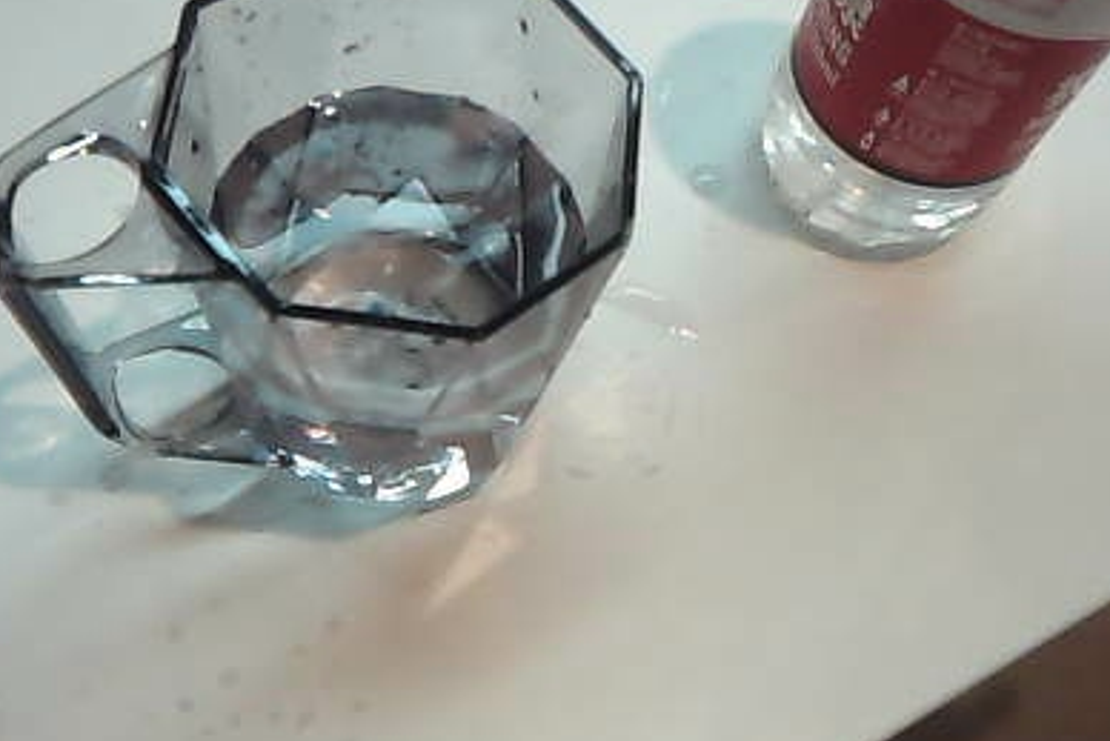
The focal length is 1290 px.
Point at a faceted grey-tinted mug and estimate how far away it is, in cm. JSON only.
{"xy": [316, 247], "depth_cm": 29.4}
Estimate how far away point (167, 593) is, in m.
0.273
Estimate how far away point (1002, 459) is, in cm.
31.7
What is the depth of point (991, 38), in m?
0.261
